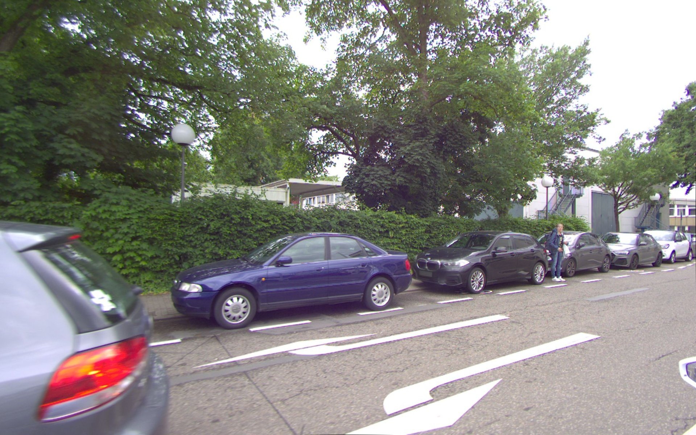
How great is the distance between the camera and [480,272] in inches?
341

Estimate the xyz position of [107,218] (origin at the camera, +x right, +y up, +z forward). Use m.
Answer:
(-5.12, 0.03, 7.52)

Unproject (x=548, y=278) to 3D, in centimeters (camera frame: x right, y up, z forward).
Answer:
(592, -167, 1070)

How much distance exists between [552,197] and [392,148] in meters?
22.6

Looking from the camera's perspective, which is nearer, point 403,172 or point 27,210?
point 27,210

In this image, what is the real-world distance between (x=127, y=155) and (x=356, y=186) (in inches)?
278

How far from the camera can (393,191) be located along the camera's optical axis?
13.5m

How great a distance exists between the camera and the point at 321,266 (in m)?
6.06

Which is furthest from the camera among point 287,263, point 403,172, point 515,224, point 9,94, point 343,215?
point 515,224

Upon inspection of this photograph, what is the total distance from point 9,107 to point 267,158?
109 feet

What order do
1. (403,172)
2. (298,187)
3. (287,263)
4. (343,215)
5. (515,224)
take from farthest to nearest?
(298,187), (515,224), (403,172), (343,215), (287,263)

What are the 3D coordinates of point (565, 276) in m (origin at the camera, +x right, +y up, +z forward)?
(6.73, -1.69, 11.16)

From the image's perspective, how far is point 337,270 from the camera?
246 inches

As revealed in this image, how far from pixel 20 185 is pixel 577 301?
11194 mm

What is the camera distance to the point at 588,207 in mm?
33819

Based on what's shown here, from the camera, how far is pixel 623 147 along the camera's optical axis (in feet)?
82.0

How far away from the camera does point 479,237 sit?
10.7 meters

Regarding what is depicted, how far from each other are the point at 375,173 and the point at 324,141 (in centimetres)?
655

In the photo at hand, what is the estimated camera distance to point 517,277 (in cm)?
1063

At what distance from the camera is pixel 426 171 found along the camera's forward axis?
1190cm

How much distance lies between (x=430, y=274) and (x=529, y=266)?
316 centimetres

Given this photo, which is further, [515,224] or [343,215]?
[515,224]

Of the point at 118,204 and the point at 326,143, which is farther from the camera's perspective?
the point at 326,143
